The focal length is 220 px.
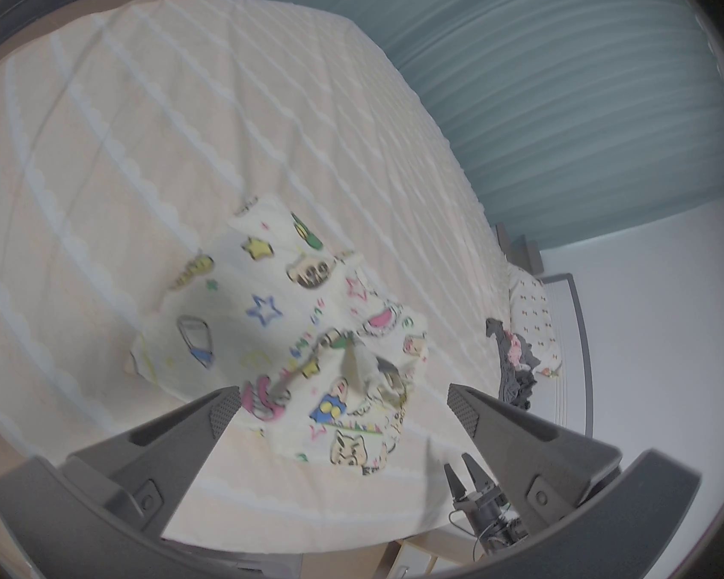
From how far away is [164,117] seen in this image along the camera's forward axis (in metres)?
0.13

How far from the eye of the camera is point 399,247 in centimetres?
39.5

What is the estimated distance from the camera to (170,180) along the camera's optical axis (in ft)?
0.47

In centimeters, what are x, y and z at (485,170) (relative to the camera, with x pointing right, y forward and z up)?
(82.7, 125.5, 77.2)

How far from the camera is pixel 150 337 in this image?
0.376ft

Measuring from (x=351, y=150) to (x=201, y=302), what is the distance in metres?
0.35

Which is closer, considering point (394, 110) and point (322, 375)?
point (322, 375)

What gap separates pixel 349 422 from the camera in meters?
0.22

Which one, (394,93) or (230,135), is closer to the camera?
(230,135)

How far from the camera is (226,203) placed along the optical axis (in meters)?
0.18

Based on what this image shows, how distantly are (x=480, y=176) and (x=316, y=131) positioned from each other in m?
1.43

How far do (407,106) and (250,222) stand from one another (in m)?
0.83

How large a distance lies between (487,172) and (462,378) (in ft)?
4.52

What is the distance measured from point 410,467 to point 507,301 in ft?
3.58

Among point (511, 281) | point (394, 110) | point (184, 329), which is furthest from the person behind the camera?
point (511, 281)

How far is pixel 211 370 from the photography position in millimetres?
126

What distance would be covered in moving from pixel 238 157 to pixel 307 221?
109 millimetres

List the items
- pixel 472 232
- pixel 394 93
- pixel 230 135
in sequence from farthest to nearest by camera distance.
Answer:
pixel 472 232
pixel 394 93
pixel 230 135

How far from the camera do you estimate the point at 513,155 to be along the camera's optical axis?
3.622 ft

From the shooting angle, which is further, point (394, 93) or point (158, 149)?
point (394, 93)

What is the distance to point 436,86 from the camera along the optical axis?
0.93 meters

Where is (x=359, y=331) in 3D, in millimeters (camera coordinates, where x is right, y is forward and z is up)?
(-3, 233, -44)

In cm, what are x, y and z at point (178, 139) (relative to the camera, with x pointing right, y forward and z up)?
(-18.1, 14.8, 15.0)
